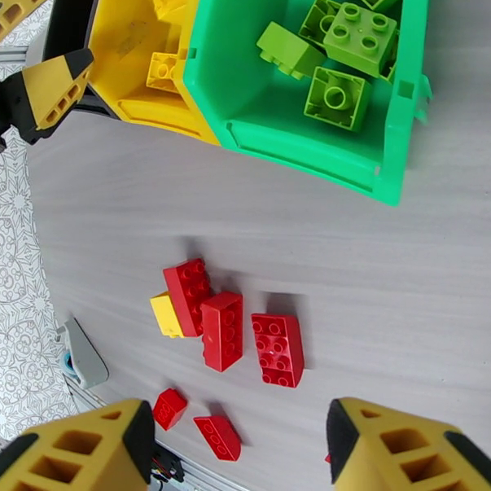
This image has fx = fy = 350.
Operator: L/R offset to the red lego located at (187,291) from the tips?
Robot: 51 mm to the left
Operator: Forward gap along the approach axis between gripper tips and the red lego located at (187,291)?
Robot: 181 mm
